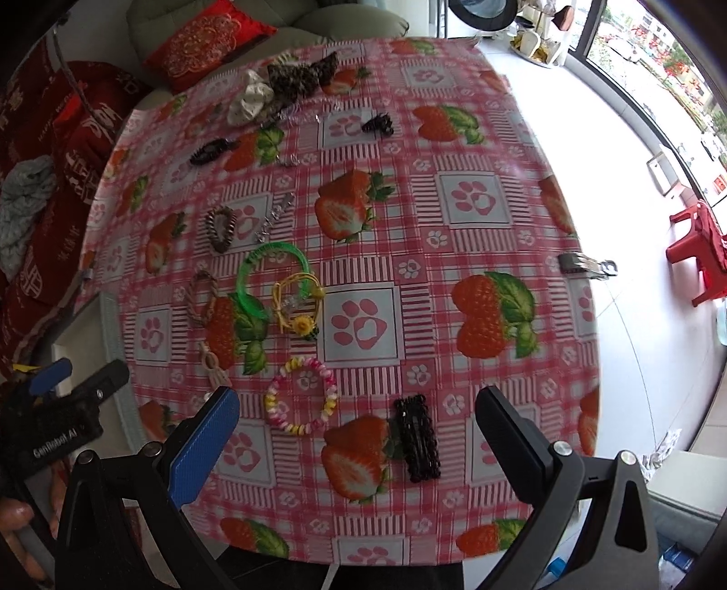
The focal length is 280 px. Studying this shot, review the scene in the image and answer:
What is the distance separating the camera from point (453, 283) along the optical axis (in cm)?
24.2

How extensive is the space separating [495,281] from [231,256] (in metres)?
0.270

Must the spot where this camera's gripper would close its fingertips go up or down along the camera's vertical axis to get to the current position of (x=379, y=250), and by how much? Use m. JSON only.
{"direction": "up", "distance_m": 0.093}

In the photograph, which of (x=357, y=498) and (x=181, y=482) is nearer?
(x=181, y=482)

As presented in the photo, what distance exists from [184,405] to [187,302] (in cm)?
11.6

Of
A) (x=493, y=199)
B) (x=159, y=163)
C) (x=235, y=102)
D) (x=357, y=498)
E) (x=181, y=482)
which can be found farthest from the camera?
(x=159, y=163)

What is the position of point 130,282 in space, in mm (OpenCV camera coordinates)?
(-320, -39, 300)

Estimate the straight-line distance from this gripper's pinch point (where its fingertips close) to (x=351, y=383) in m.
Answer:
0.110

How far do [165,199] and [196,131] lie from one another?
142mm

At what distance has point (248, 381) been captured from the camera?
0.249 m

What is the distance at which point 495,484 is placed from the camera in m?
0.200

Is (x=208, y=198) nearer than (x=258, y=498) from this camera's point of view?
No

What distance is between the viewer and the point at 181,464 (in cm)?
6.4

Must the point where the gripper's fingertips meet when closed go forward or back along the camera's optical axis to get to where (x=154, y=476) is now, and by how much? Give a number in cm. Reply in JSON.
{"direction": "back", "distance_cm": 7.6}

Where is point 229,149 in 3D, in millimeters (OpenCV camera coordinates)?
(-178, -226, 316)

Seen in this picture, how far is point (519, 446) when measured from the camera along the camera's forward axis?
0.235 ft

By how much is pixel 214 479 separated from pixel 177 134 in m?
0.548

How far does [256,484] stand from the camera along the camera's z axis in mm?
229

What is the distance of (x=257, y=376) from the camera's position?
0.817 ft

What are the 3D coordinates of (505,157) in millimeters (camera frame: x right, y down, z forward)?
(177, -182, 262)

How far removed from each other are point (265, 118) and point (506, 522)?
0.574 metres

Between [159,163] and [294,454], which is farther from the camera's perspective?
[159,163]

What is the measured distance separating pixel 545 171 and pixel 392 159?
19.4 centimetres

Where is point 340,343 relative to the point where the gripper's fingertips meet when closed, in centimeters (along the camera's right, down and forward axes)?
(-1.5, -0.7, 11.5)

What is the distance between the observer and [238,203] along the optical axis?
293 millimetres

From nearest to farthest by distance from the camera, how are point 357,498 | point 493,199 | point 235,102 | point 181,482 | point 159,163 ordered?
point 181,482 → point 357,498 → point 493,199 → point 235,102 → point 159,163

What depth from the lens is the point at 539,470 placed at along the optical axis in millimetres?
59
